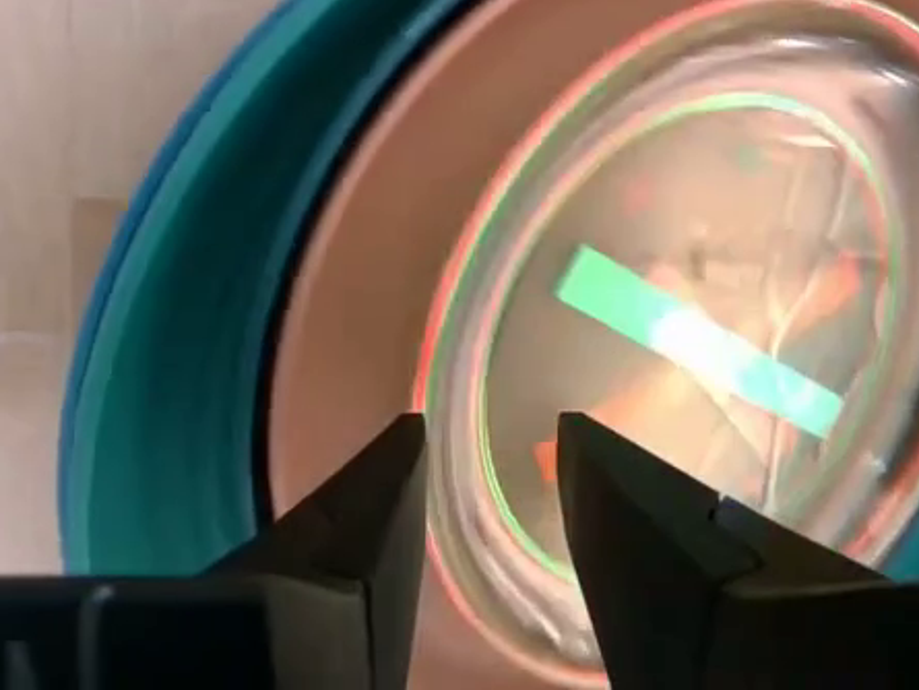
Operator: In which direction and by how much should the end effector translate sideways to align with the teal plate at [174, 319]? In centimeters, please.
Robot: 5.1 cm to the left
